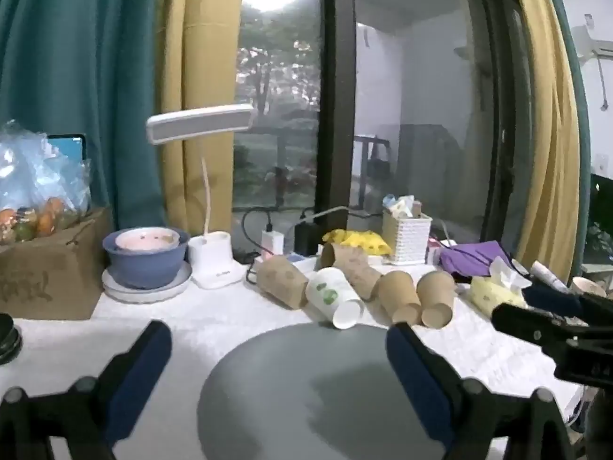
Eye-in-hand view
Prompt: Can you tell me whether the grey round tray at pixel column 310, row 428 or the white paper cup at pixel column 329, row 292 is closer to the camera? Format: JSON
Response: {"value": "grey round tray"}

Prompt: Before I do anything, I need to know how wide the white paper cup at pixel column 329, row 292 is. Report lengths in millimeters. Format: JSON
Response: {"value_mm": 59}

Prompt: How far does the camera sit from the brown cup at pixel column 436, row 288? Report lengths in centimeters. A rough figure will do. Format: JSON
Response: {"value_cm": 41}

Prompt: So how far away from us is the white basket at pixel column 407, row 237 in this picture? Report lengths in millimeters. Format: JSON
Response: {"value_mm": 619}

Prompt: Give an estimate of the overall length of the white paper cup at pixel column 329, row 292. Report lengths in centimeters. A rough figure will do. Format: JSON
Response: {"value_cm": 10}

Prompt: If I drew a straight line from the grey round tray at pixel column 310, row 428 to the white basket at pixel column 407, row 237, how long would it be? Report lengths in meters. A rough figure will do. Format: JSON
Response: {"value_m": 0.51}

